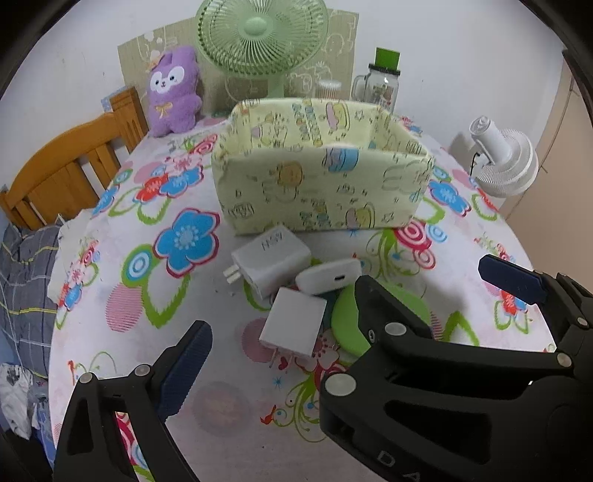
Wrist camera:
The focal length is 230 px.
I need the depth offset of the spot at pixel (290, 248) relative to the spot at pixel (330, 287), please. 3.1 centimeters
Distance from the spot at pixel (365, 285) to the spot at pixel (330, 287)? 6.7 centimeters
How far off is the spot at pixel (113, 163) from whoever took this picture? 47.3 centimeters
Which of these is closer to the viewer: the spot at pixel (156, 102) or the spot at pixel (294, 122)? the spot at pixel (294, 122)
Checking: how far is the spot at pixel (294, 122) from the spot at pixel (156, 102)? 35.4 centimeters
